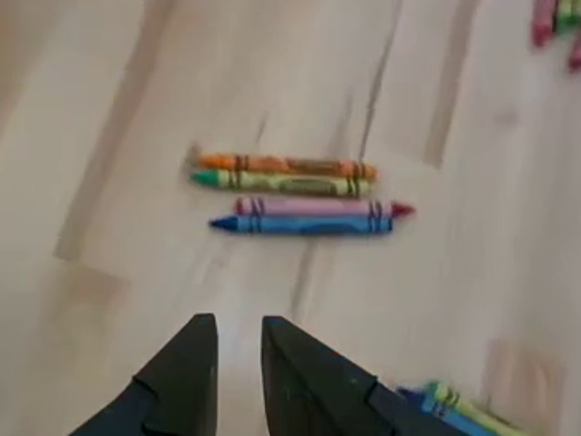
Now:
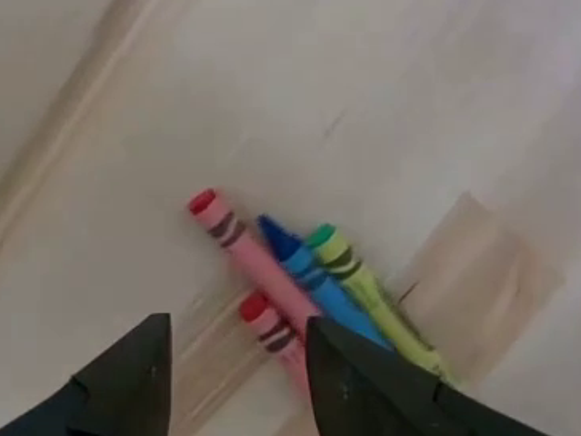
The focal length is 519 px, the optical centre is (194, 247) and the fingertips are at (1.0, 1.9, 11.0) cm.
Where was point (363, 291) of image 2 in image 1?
[467, 409]
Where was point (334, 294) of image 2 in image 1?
[453, 416]
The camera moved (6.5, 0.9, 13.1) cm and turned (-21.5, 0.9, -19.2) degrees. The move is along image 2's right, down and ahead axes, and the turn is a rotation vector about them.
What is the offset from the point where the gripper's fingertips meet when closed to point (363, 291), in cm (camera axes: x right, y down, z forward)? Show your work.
Same point in image 1: (467, 409)
Lens distortion: small
Without the rotation = (467, 409) rotated by (21.5, -0.9, 19.2) degrees = (406, 285)
Disparity in x = 406 - 363 = 43 px
Pixels from centre = 406 - 194 = 212 px
Depth = (focal length * move right - pixels from centre * move ahead) / disparity = (519 * 6.5 - 212 * 13.1) / 43 = (3373.5 - 2777.2) / 43 = 596.3 / 43 = 13.9 cm
Right of the camera = (x - centre x) * depth / focal length = (363 - 194) * 13.9 / 519 = 4.5 cm
Down from the camera = (y - centre y) * depth / focal length = (291 - 247) * 13.9 / 519 = 1.2 cm
From the fingertips = (right, down, depth) - fingertips = (4.5, 1.2, 13.9) - (1.0, 1.9, 11.0) = (3.5, -0.7, 2.9) cm
If I closed now, would that point be between the fingertips? no
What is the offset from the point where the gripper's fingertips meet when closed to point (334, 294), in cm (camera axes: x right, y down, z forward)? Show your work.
Same point in image 1: (453, 416)
Lens distortion: small
Without the rotation = (453, 416) rotated by (21.5, -0.9, 19.2) degrees = (391, 286)
Disparity in x = 391 - 334 = 57 px
Pixels from centre = 391 - 194 = 197 px
Depth = (focal length * move right - pixels from centre * move ahead) / disparity = (519 * 6.5 - 197 * 13.1) / 57 = (3373.5 - 2580.7) / 57 = 792.8 / 57 = 13.9 cm
Right of the camera = (x - centre x) * depth / focal length = (334 - 194) * 13.9 / 519 = 3.7 cm
Down from the camera = (y - centre y) * depth / focal length = (294 - 247) * 13.9 / 519 = 1.3 cm
From the fingertips = (right, down, depth) - fingertips = (3.7, 1.3, 13.9) - (1.0, 1.9, 11.0) = (2.7, -0.6, 2.9) cm
If I closed now, would that point be between the fingertips? no
